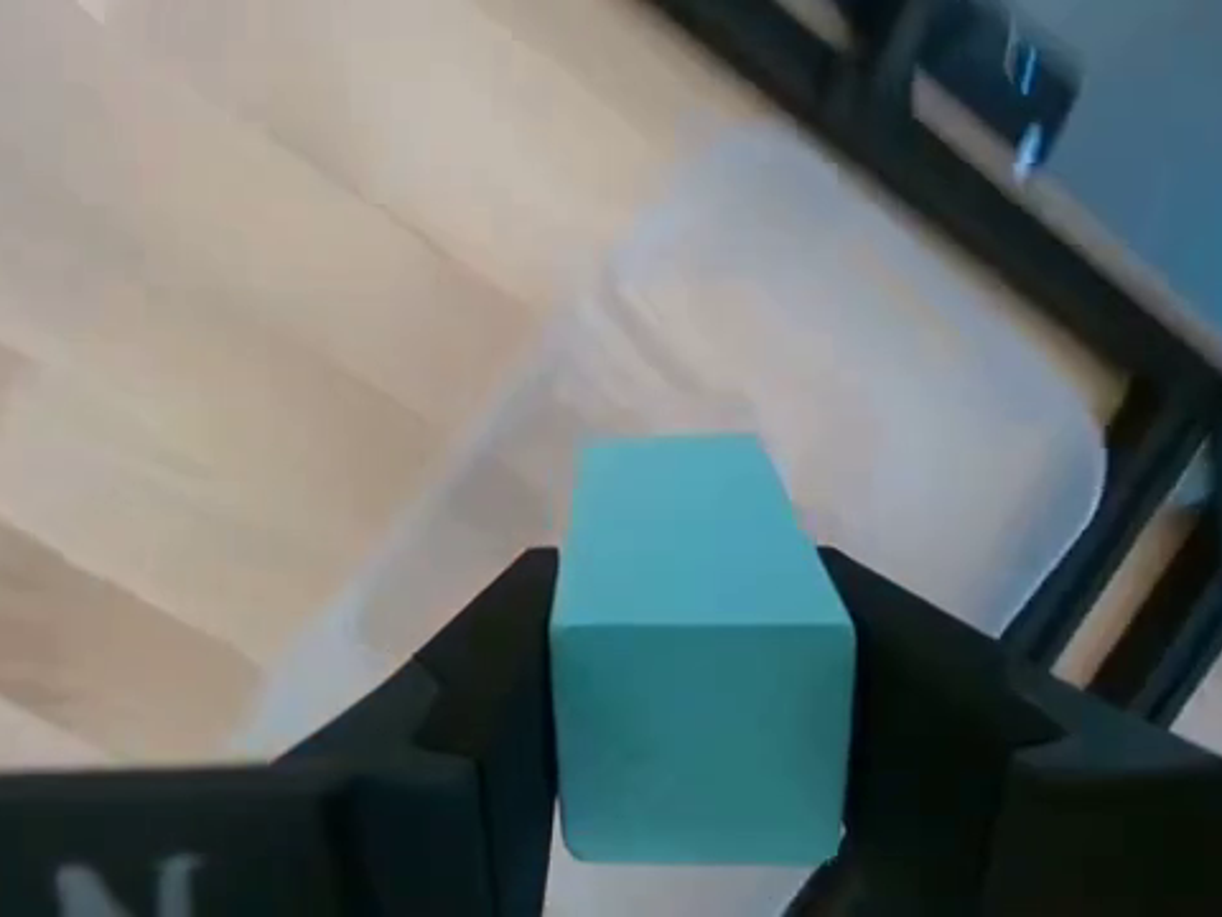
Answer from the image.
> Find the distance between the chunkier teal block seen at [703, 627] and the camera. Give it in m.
Depth: 0.079 meters.
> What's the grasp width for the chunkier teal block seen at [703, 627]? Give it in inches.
Maybe 1.1 inches.
